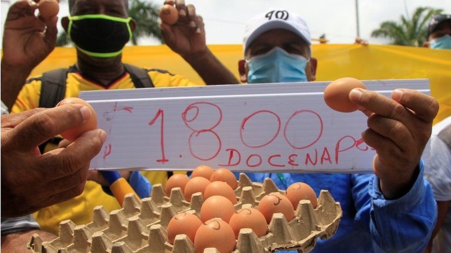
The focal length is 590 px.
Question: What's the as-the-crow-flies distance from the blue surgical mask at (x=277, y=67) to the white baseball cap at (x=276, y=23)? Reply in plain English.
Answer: Roughly 0.11 m.

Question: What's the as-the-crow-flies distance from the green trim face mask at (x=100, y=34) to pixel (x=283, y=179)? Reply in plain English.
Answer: Roughly 0.68 m.

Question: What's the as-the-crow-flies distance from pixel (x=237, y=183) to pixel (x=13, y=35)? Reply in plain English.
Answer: Roughly 0.76 m.

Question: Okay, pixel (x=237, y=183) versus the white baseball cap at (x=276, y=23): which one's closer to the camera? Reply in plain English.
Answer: Pixel (x=237, y=183) is nearer the lens.

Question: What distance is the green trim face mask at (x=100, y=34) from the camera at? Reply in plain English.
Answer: About 1.61 m from the camera.

